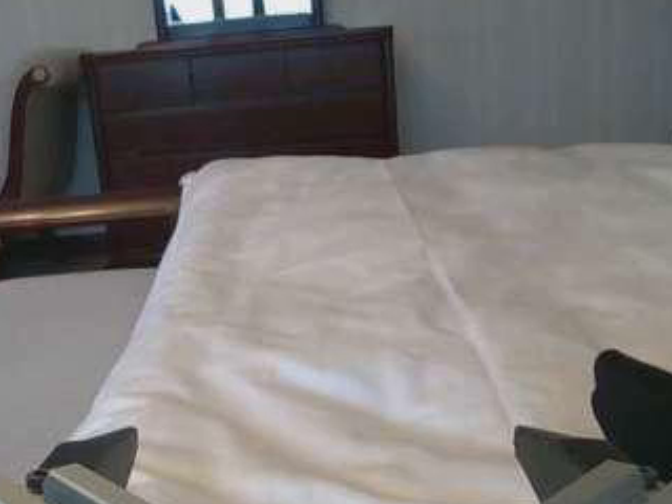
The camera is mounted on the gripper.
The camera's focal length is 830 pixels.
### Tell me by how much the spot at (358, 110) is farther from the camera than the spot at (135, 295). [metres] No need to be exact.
About 1.6 metres.

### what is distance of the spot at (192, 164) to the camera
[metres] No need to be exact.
3.1 metres or so.

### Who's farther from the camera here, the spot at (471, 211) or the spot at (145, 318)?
The spot at (471, 211) is the farther one.

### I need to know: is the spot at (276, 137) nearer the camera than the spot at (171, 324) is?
Nope

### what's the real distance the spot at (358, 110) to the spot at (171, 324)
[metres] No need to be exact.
About 2.4 metres.

